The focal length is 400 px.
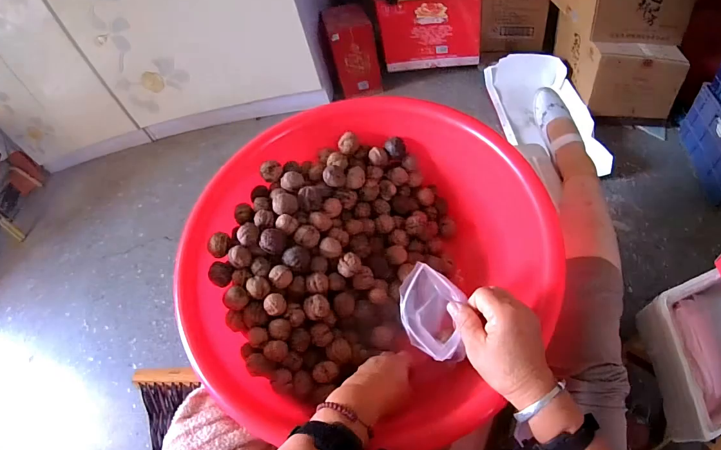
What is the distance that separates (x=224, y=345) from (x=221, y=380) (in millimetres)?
63

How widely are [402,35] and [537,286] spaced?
1041mm

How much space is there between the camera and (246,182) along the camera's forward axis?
635mm

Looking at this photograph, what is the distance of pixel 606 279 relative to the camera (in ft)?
1.636

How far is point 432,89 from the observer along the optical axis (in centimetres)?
138.0

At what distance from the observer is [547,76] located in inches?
49.02

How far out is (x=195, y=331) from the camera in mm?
476

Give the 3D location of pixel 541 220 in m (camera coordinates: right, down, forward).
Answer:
(0.233, -0.011, 0.476)

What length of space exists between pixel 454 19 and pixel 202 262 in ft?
3.716

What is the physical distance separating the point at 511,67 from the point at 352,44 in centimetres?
56.5

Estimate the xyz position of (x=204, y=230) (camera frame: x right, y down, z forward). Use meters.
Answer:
(-0.236, 0.003, 0.570)

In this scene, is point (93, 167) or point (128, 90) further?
point (93, 167)

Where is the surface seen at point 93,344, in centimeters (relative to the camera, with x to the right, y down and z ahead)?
(-94.0, 37.3, 110.8)

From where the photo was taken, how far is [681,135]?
1.070 m

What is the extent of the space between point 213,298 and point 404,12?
1.048 m

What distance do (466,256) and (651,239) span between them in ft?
2.408

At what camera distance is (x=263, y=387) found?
468mm

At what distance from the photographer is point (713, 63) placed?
0.845 m

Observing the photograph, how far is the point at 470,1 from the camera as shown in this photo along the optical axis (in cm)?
113.0

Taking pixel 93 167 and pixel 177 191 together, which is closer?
pixel 177 191
